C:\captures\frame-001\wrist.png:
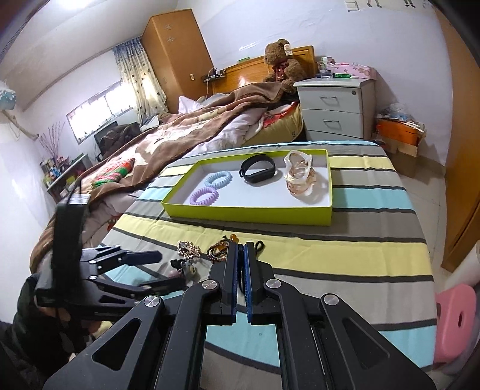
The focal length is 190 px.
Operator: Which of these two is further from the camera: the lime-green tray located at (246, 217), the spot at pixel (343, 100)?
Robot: the spot at pixel (343, 100)
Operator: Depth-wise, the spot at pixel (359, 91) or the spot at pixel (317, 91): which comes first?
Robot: the spot at pixel (359, 91)
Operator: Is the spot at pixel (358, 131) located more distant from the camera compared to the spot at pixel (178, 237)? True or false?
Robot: true
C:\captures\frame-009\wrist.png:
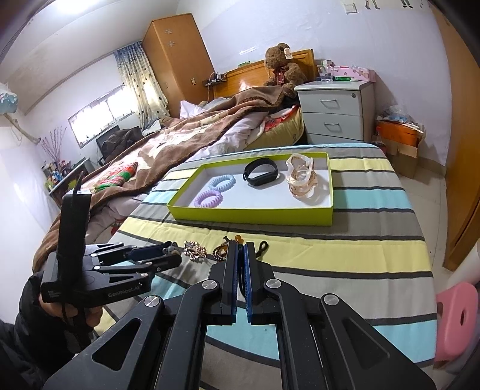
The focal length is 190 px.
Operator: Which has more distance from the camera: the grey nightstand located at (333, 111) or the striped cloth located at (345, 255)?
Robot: the grey nightstand
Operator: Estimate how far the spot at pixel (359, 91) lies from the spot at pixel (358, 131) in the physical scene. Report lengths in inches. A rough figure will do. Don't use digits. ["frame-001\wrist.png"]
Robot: nine inches
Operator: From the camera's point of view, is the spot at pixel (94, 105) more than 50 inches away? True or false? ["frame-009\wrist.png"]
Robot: true
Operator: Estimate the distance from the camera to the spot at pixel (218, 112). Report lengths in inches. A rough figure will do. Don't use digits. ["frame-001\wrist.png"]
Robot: forty-six inches
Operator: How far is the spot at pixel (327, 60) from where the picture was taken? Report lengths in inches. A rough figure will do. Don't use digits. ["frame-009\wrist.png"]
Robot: thirty-seven inches
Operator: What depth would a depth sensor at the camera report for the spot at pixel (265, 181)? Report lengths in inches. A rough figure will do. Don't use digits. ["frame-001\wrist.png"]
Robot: thirteen inches
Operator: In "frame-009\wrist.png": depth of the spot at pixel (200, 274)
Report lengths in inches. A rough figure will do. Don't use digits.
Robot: nine inches
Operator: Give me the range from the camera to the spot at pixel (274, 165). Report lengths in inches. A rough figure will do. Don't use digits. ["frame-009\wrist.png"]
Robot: fourteen inches
